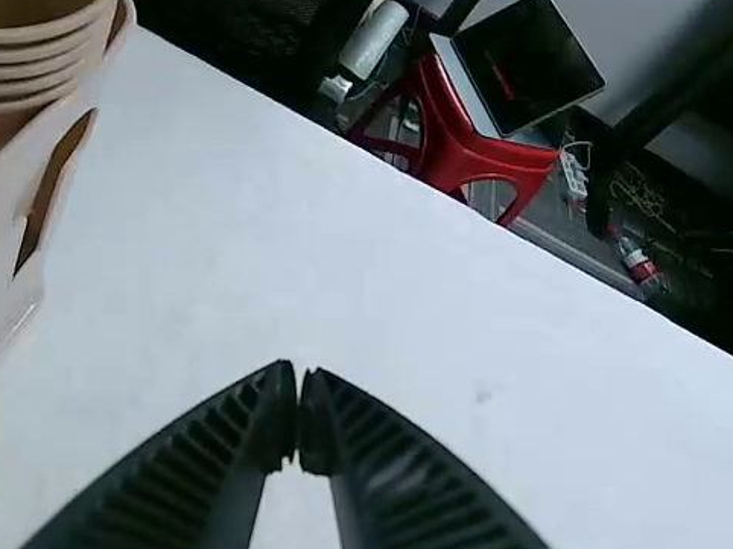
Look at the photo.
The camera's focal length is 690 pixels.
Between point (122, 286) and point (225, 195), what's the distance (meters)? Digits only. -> 0.100
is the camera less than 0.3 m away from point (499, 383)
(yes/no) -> No
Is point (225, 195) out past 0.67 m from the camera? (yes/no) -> No
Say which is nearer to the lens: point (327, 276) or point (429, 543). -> point (429, 543)
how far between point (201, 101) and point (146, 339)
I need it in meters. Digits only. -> 0.188
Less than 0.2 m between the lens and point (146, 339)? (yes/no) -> No
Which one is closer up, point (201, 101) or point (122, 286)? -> point (122, 286)
